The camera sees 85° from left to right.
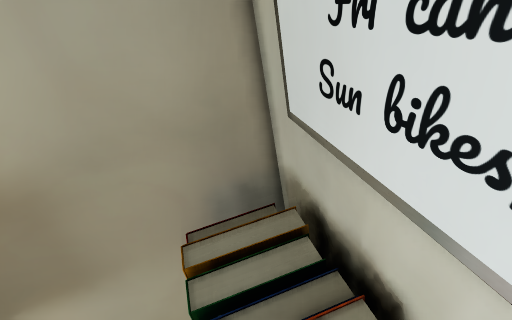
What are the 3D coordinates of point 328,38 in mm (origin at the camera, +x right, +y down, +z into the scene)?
(66, -111, 254)

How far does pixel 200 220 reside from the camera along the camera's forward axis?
0.651 m

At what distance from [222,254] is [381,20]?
0.357 metres

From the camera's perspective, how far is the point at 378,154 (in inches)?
9.22

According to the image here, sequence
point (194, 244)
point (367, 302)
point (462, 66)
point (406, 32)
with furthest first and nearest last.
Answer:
point (194, 244), point (367, 302), point (406, 32), point (462, 66)

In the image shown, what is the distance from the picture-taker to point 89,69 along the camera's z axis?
44.7 cm

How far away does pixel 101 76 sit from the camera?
45.7cm

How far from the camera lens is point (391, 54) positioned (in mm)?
187

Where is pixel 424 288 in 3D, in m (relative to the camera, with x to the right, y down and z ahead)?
(0.153, 0.117, 0.253)

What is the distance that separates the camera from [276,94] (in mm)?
498

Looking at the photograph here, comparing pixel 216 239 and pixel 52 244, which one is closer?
pixel 216 239

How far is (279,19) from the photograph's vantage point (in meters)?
0.348

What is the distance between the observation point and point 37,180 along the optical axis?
0.502 metres

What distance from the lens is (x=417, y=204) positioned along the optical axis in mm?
206

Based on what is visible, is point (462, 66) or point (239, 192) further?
point (239, 192)

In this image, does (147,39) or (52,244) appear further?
(52,244)

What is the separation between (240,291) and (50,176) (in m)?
0.406

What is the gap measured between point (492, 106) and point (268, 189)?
21.59 inches

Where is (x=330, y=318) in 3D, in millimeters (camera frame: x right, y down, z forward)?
(80, 171, 300)

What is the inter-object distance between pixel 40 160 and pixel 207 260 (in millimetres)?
349

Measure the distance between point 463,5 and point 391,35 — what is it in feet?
0.165

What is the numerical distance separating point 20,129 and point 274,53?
1.423 feet

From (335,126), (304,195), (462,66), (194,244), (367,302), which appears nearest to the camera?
(462,66)
